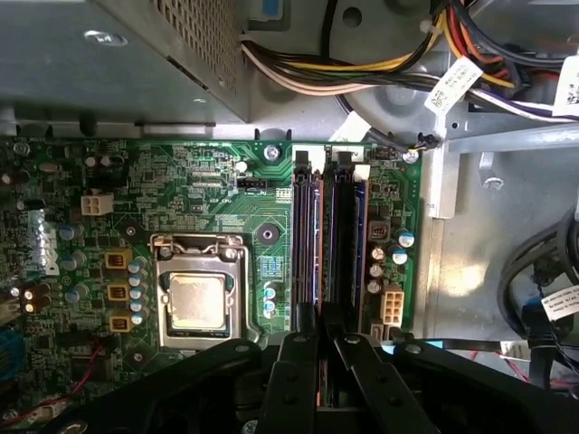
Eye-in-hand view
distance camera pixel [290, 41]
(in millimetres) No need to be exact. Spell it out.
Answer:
one hundred eighty-five millimetres
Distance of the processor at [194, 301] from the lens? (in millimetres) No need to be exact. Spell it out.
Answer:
one hundred ninety-five millimetres
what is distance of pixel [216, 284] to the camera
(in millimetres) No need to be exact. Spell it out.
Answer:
one hundred ninety-four millimetres
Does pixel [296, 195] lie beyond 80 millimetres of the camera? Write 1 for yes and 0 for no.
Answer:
1
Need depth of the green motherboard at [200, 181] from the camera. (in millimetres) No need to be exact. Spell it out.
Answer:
one hundred eighty-nine millimetres
